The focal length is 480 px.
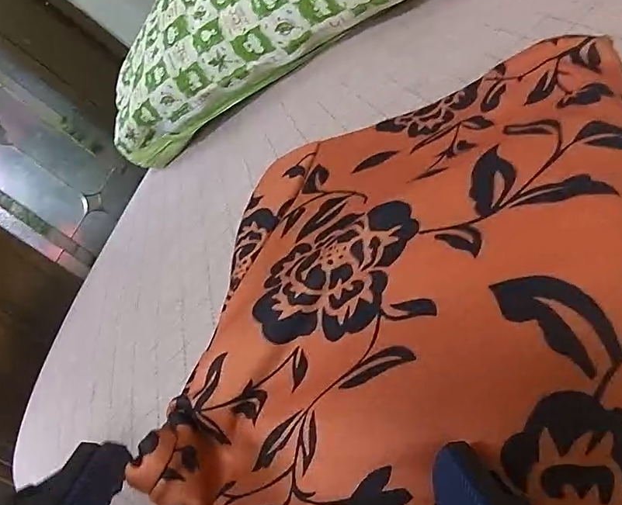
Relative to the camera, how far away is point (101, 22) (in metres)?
1.097

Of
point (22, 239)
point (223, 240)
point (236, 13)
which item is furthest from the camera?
point (22, 239)

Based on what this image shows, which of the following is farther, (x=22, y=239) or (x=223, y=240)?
(x=22, y=239)

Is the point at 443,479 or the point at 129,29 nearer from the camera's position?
the point at 443,479

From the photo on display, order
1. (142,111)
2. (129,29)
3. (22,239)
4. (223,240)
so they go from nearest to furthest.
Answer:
1. (223,240)
2. (142,111)
3. (22,239)
4. (129,29)

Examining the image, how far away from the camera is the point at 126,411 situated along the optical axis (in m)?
0.350

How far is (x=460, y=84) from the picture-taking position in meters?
0.353

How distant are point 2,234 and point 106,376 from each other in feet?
2.131

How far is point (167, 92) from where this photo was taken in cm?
60.7

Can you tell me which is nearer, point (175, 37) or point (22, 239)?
point (175, 37)

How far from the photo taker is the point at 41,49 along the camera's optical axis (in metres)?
0.941

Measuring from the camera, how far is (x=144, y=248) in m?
0.559

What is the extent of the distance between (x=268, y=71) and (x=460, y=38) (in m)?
0.265

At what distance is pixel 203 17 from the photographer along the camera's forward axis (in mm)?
562

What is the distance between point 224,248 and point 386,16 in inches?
14.09

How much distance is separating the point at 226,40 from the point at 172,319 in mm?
364

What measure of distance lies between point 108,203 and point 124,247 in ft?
1.659

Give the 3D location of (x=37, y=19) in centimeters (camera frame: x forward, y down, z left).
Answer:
(92.6, -59.5, 63.8)

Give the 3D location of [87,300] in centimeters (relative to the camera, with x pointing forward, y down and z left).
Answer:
(58.8, 6.0, 29.8)

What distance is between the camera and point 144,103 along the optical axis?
629 millimetres

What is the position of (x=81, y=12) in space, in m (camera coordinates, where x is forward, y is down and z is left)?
(1.018, -0.639, 0.566)

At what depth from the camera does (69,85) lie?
1.000 m

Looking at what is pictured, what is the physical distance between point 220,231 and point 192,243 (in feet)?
0.134
